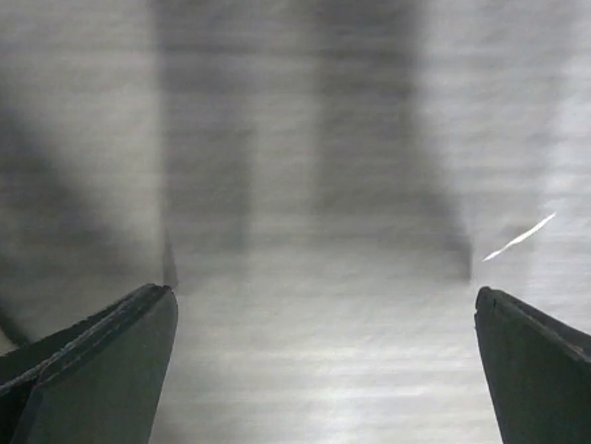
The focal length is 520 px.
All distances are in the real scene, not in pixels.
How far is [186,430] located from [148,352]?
7.3 cm

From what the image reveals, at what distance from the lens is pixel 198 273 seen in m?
0.16

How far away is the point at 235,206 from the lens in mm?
148

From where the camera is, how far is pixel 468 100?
0.13m

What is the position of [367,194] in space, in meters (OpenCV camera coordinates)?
(0.020, -0.008, 0.145)

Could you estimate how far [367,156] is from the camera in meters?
0.14

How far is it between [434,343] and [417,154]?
0.07 meters

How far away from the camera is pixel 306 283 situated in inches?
6.24

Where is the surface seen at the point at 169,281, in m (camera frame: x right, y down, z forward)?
(-0.038, 0.018, 0.159)

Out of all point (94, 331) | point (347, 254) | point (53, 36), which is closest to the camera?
point (94, 331)

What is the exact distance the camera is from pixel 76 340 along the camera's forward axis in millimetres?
102

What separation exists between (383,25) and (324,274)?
0.07m

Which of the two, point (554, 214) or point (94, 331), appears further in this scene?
point (554, 214)

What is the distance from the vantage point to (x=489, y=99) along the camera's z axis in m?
0.13

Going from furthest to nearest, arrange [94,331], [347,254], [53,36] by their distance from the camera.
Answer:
[347,254]
[53,36]
[94,331]

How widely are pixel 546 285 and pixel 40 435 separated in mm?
140

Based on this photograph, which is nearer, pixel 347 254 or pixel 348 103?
pixel 348 103

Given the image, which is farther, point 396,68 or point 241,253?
point 241,253

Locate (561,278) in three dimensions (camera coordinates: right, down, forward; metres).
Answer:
(0.083, 0.018, 0.156)

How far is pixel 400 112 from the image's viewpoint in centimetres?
13.4

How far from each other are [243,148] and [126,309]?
0.05m

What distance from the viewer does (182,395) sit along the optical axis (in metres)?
0.18

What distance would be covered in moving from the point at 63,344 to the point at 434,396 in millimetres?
128
